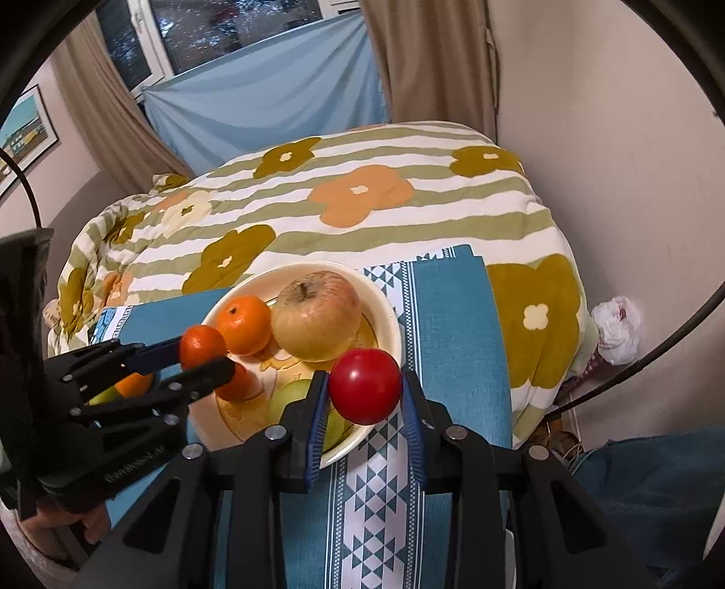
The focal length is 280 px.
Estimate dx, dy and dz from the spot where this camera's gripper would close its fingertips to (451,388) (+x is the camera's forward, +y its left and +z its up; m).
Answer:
(0.072, -0.066, -0.024)

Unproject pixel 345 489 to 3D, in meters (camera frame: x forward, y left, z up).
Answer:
(0.175, 0.014, -0.133)

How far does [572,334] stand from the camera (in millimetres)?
385

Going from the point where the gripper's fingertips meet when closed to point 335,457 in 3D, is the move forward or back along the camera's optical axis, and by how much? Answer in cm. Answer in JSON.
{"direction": "forward", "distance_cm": 3.0}

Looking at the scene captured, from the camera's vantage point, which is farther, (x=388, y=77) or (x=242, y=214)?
(x=388, y=77)

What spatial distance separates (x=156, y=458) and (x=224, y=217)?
901 millimetres

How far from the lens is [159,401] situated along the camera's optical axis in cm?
10.0

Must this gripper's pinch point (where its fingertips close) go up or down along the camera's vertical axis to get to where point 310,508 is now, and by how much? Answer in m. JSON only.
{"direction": "down", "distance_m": 0.114}

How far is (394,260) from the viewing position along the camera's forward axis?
21.60 inches

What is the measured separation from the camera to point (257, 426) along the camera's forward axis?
20.8cm

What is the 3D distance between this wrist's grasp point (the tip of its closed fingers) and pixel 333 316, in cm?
7.2

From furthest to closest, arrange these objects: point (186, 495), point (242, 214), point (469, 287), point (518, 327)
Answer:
point (242, 214)
point (518, 327)
point (469, 287)
point (186, 495)

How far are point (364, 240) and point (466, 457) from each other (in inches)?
22.71

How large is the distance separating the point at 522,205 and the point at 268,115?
1.297 meters

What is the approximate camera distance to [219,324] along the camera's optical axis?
228 millimetres

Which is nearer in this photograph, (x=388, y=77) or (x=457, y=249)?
(x=457, y=249)

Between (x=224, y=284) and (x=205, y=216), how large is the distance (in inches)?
17.30

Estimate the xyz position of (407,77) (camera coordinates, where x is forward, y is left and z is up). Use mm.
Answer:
(869, -187, 992)

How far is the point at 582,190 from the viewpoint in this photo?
54.4 cm

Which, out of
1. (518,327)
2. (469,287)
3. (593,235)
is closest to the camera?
(469,287)

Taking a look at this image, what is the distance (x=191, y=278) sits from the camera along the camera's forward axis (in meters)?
0.668

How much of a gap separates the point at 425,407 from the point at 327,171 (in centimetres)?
87.2

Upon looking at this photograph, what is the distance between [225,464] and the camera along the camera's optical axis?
0.064 meters

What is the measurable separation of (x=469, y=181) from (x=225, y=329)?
2.232ft

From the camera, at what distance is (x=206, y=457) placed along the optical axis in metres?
0.062

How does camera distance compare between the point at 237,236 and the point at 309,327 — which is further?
the point at 237,236

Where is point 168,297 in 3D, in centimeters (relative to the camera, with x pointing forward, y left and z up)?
(64.7, 55.0, 3.5)
